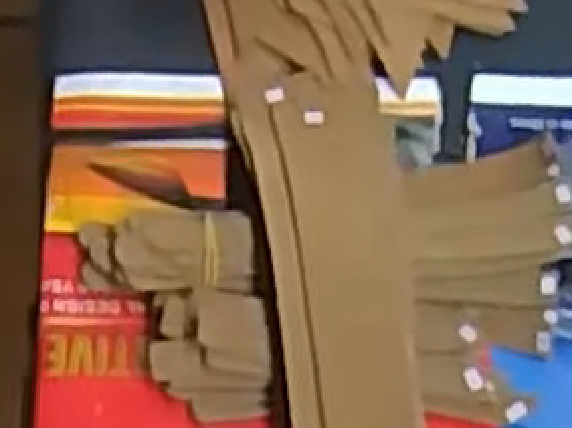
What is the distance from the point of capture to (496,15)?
2.431 feet

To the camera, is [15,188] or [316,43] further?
[15,188]

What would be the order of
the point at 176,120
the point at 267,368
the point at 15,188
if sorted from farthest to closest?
the point at 15,188 → the point at 176,120 → the point at 267,368

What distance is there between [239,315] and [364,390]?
0.207 ft

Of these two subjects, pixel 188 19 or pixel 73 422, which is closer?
pixel 73 422

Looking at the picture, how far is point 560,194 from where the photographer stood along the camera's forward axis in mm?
682

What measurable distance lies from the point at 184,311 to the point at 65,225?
0.269ft

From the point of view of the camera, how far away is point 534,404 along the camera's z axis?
638 millimetres

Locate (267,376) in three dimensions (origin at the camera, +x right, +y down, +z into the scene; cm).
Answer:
(-0.8, 7.0, 63.4)

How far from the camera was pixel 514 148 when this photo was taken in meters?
0.705

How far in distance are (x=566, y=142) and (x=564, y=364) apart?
0.366 feet

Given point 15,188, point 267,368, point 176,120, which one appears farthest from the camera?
point 15,188

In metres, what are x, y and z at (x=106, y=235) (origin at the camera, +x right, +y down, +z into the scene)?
(-0.081, 0.009, 0.658)

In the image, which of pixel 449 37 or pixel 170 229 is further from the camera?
pixel 449 37

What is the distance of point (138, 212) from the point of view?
664mm

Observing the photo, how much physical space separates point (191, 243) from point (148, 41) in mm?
129

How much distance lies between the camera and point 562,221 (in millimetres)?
674

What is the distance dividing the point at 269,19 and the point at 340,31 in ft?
0.116

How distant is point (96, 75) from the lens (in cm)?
71.4

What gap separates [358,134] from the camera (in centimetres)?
69.9

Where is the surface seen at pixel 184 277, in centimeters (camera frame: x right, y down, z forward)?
(-4.4, 2.8, 64.5)

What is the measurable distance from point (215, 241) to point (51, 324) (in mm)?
82

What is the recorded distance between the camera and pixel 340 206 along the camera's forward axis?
0.672 meters
